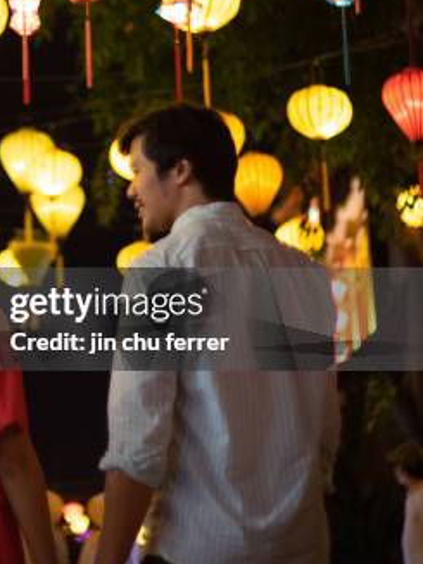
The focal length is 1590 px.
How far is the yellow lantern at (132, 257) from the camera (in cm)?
1309.4
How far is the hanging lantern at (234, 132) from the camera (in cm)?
1018.0
